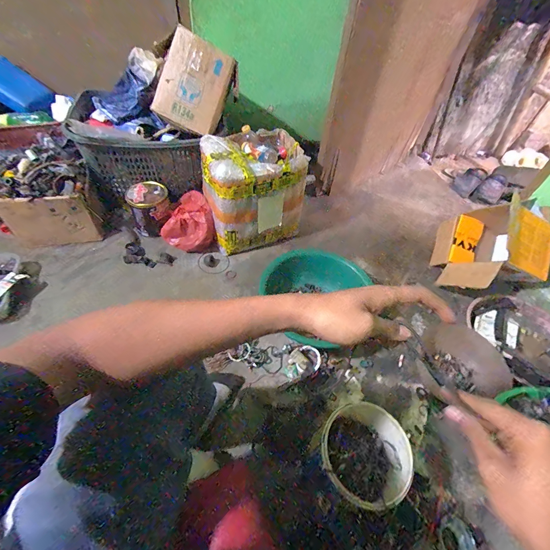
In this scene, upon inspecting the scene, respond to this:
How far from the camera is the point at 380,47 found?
3.543ft

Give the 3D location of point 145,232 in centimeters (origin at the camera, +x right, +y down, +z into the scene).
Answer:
(-50.3, -16.4, 116.0)

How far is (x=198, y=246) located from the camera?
111.0cm

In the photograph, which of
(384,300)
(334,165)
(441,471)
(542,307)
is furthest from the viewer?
(334,165)

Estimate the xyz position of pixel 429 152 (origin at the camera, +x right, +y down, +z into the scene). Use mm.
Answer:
(913, -723, 1766)

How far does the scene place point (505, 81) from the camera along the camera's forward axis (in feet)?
5.15

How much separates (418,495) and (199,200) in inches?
43.31

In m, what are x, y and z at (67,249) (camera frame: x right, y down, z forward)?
(-0.753, -0.093, 1.085)

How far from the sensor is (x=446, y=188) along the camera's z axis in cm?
153.2

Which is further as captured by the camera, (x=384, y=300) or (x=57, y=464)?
(x=57, y=464)

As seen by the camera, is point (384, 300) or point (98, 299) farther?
point (98, 299)

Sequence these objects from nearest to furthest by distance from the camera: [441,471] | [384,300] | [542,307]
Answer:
[384,300]
[441,471]
[542,307]

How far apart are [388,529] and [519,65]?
2068 mm

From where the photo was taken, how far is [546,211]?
1020 mm

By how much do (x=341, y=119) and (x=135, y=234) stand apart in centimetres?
95.3

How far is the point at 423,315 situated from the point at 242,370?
645 mm

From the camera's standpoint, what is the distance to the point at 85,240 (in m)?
1.11

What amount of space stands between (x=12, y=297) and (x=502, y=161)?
2.47 meters

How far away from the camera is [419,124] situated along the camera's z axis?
154.8cm

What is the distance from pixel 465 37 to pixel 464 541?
1769 mm

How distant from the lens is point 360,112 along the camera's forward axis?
4.061 feet

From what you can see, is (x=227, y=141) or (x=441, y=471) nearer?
(x=441, y=471)

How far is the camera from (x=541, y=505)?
0.62m
